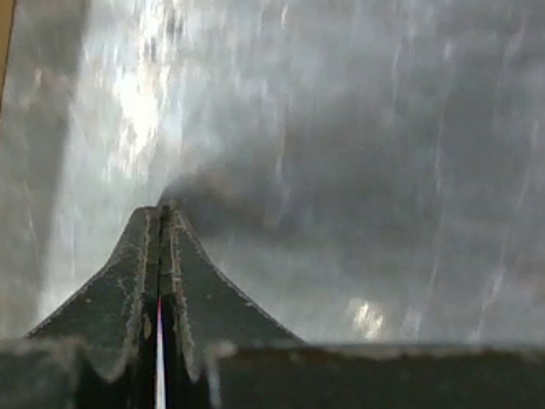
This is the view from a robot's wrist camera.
Estimate the distance from the camera to the surface at [100, 295]. (in millimeters) Answer in a sentence. In camera coordinates, the surface at [100, 295] has a depth of 94 mm.
How far off is the surface at [78, 202] from whoever took this picture (millimeters)? Answer in a sentence. From where the picture was taken, the surface at [78, 202] is about 156 mm away.
checking depth order, the surface at [43, 244] or the surface at [454, 58] nearer the camera? Answer in a sentence. In the depth comparison of the surface at [43, 244] and the surface at [454, 58], the closer one is the surface at [454, 58].
i need the depth for the surface at [249, 110]
(in millimeters) Answer in a sentence. From the viewpoint of this photo, the surface at [249, 110] is 137 mm away.
depth of the surface at [337, 298]
(in millimeters) Answer in a sentence. Measured from the camera, the surface at [337, 298] is 149 mm away.
